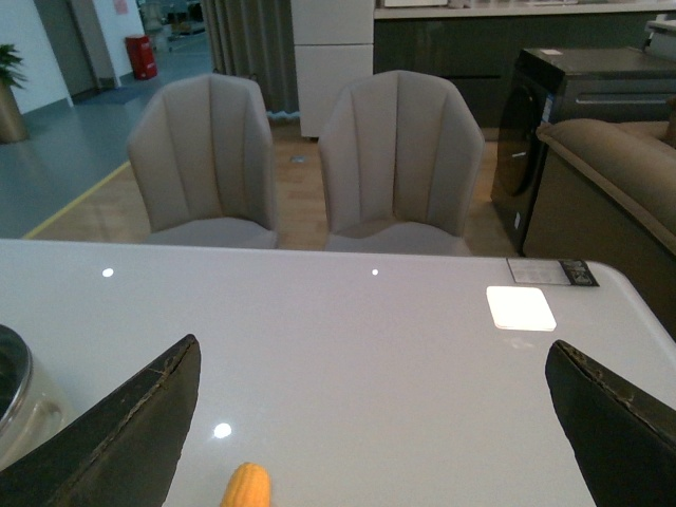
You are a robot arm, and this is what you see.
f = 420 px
Question: How far ahead along the tool axis is the corn at pixel column 247, row 490 from the TCP?
Answer: 5.5 inches

Question: Is the corn at pixel column 247, row 490 left or right of the robot hand?
Answer: Left

